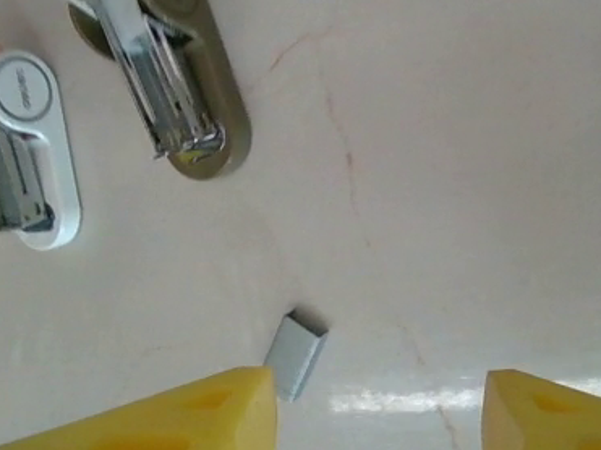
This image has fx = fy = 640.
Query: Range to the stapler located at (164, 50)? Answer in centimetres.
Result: 17.2 centimeters or so.
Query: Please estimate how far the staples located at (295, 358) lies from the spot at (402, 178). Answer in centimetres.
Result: Around 6.2 centimeters, point to point.
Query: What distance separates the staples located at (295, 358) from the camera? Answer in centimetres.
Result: 18.8 centimeters.
